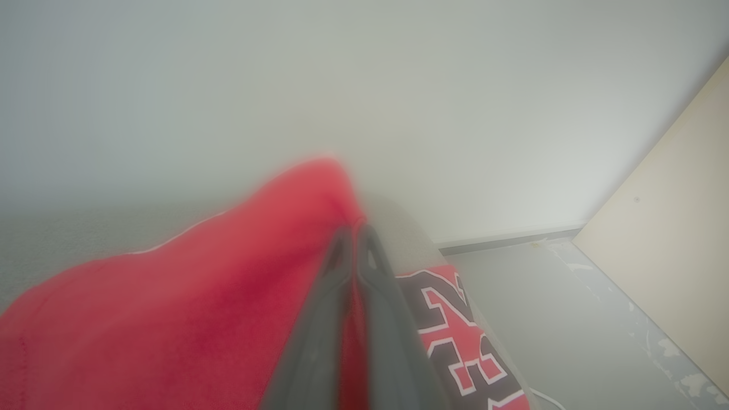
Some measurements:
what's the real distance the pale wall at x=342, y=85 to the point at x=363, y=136 approximately 9.2 centimetres
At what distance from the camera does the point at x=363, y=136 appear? approximately 45.8 centimetres
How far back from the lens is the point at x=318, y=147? approximately 44.6 centimetres
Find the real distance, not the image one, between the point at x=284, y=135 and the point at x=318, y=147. approximately 5.6 centimetres
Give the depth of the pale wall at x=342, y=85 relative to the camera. approximately 39.3 centimetres
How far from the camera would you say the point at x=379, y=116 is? approximately 44.4 centimetres
